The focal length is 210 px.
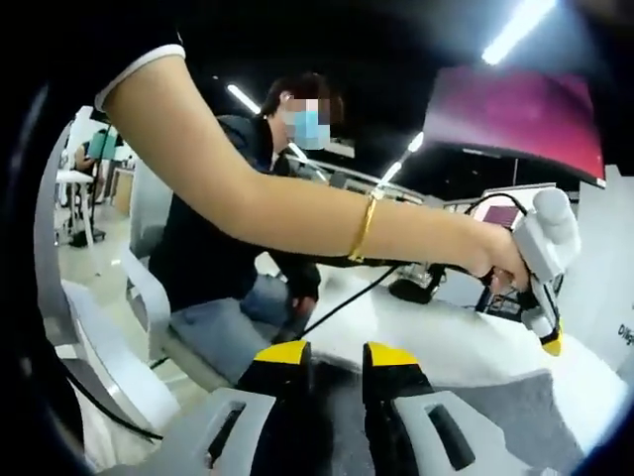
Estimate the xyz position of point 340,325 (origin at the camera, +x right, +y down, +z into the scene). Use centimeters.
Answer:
(2.0, 13.1, 33.8)

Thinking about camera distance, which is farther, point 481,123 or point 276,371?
point 481,123

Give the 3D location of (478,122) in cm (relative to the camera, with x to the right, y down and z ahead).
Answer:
(54.8, -45.8, 51.3)

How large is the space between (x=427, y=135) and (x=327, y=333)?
32.52 inches

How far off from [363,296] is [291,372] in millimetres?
438

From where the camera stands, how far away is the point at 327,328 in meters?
0.321

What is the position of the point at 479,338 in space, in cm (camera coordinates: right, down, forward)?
(39.4, 23.5, 40.4)

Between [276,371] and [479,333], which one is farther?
[479,333]

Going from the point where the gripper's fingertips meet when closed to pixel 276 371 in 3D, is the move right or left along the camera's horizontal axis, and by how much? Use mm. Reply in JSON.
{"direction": "left", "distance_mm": 34}

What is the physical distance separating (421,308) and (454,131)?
656mm

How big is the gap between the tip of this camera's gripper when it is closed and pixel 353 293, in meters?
0.378

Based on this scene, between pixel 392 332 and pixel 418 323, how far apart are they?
4.28 inches

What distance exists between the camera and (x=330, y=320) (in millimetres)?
348

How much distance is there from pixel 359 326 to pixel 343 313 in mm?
43

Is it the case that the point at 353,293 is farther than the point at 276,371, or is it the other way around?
the point at 353,293

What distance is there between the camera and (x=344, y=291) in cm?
49.8

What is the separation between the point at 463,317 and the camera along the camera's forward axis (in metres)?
0.534

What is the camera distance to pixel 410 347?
1.040ft

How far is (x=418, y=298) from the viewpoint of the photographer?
0.552m

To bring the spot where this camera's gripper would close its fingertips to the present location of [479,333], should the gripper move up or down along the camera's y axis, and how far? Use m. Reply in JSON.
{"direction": "down", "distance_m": 0.179}

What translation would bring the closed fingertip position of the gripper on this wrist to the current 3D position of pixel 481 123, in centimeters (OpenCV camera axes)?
(54.2, -50.5, 37.6)

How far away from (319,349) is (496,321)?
28.49 inches

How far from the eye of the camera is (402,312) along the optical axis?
1.511 ft

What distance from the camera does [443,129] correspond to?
0.643m

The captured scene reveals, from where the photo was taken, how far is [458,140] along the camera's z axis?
59.5 centimetres
